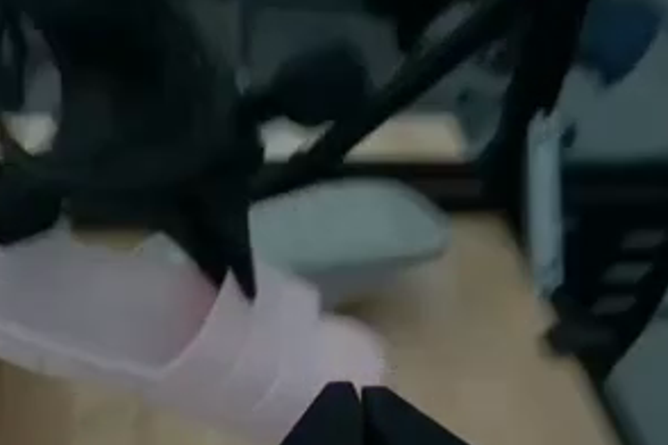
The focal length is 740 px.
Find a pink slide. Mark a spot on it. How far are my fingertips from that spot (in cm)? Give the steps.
Where the fingertips would meet: pixel (361, 428), depth ≈ 11.0 cm
Pink slide: pixel (98, 314), depth ≈ 36.2 cm
Forward = object depth - fingertip depth = 36.2 - 11.0 = 25.2 cm
Right of the fingertips ≈ -10.6 cm
Down from the fingertips ≈ -1.2 cm
Straight-line distance = √(forward² + right² + down²) = √(25.2² + (-10.6)² + (-1.2)²) = 27.4 cm
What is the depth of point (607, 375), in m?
0.578
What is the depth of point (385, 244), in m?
0.566
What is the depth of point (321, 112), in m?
0.311
